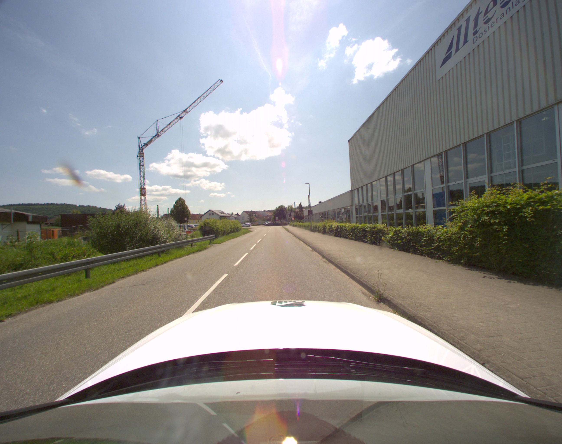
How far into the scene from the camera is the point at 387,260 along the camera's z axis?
654 cm

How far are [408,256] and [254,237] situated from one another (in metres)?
17.8

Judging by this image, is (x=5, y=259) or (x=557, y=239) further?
(x=5, y=259)

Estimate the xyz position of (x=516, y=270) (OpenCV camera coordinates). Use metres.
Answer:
(4.74, 1.01, 4.30)

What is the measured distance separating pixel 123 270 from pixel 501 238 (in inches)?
428

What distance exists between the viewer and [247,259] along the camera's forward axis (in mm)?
8710

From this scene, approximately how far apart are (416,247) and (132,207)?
43.1 ft

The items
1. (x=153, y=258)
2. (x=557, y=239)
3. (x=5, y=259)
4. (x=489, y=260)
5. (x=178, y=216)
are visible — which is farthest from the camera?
(x=178, y=216)

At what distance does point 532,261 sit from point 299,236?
16.3 metres

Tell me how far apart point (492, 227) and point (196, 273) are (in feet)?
25.9

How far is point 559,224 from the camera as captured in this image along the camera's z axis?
3.63 meters

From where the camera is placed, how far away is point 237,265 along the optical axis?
7542 millimetres

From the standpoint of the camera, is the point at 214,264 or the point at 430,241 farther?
the point at 214,264

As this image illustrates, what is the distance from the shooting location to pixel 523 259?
13.6ft

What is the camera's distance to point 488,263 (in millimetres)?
4853

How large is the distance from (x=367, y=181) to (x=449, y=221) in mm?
12567

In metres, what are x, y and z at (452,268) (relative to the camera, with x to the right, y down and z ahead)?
(4.06, 1.14, 5.09)

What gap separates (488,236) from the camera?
15.7 ft

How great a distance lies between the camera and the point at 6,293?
488 cm

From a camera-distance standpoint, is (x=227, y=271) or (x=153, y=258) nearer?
(x=227, y=271)

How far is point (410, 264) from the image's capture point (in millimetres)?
5873

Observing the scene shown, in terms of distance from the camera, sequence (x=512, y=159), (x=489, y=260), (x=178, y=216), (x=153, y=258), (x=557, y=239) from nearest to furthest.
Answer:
1. (x=557, y=239)
2. (x=489, y=260)
3. (x=512, y=159)
4. (x=153, y=258)
5. (x=178, y=216)

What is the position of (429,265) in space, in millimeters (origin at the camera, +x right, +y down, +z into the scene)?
(3846, 1170, 5586)
